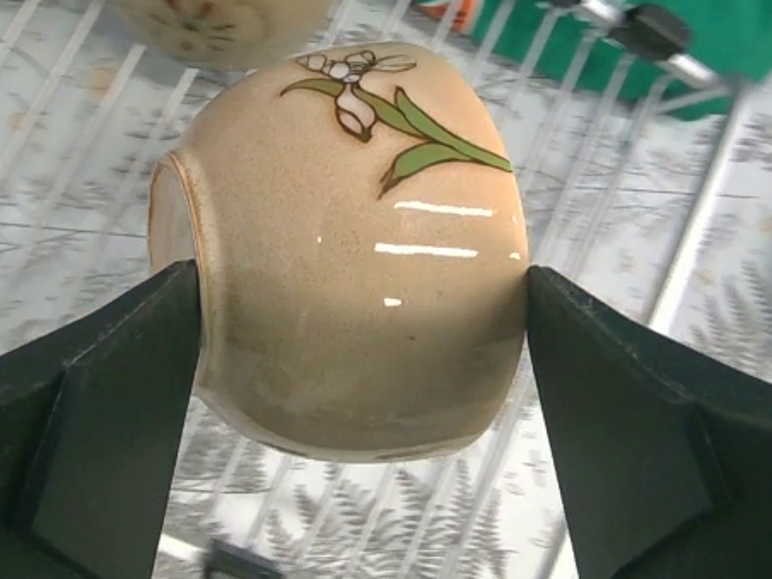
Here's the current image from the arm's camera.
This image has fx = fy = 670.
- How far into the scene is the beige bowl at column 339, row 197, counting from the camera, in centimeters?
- Approx. 13.9 centimeters.
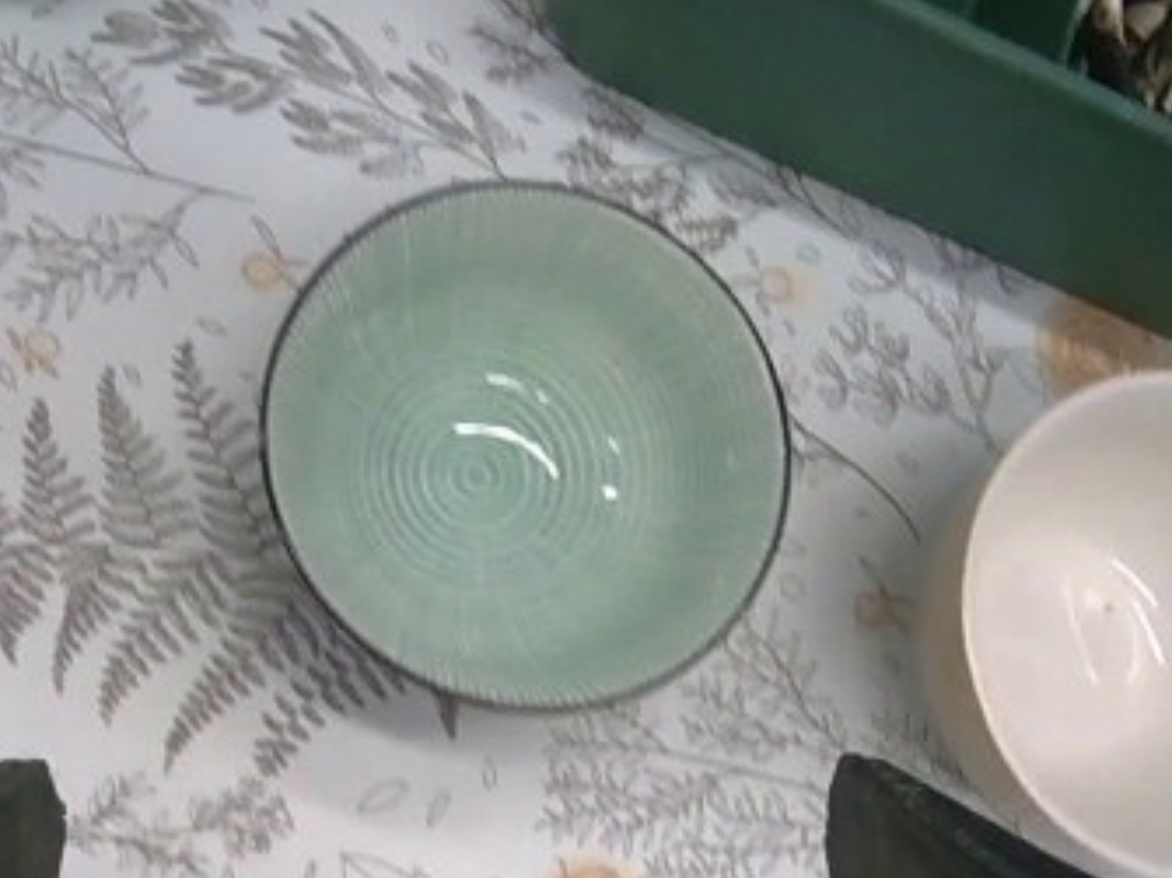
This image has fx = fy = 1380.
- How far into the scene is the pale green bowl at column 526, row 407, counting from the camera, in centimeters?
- Approx. 32.9 centimeters.
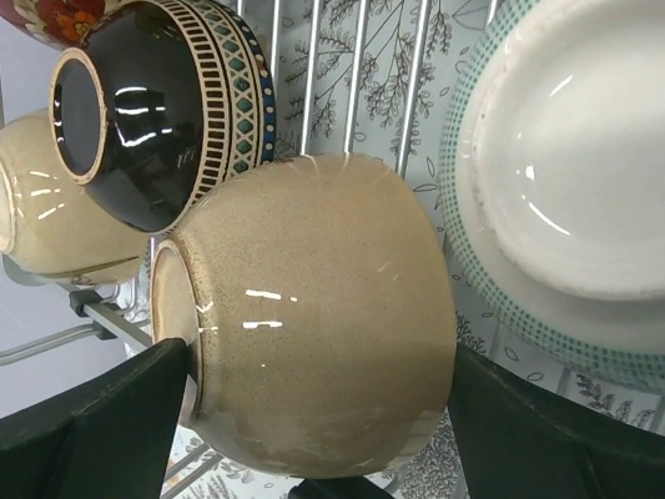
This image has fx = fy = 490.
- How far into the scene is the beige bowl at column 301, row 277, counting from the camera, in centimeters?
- Approx. 13.0 centimeters.
